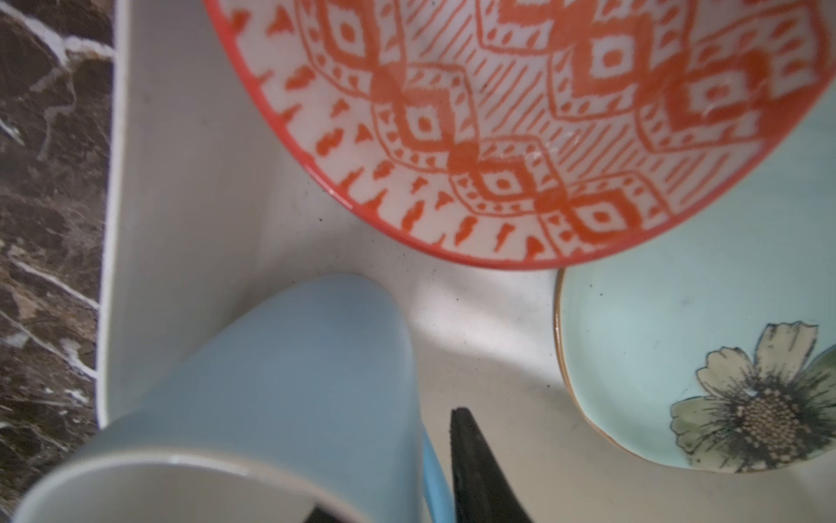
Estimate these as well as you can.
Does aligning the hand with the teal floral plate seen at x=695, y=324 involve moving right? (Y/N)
Y.
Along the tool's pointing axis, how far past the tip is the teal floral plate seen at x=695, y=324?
0.06 m.
